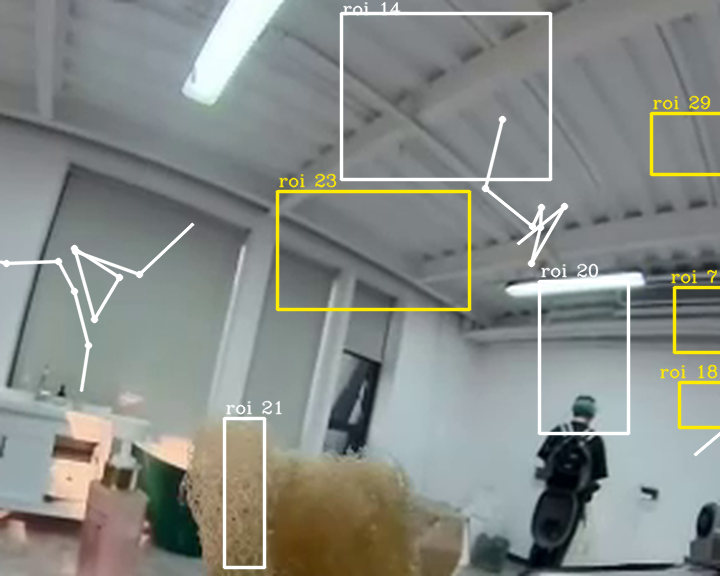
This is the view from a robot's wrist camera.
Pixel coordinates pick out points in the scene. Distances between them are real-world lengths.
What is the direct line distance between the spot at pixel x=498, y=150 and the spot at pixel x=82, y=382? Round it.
321 centimetres

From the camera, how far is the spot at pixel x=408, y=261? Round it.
414 centimetres

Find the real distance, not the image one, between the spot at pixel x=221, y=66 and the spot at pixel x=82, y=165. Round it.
154 centimetres

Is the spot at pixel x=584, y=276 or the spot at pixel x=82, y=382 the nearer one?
The spot at pixel x=82, y=382

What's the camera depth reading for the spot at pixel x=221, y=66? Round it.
174 centimetres

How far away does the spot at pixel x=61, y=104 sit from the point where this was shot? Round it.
218 centimetres

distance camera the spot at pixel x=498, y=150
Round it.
260 centimetres

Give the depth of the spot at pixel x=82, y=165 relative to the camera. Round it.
243 centimetres

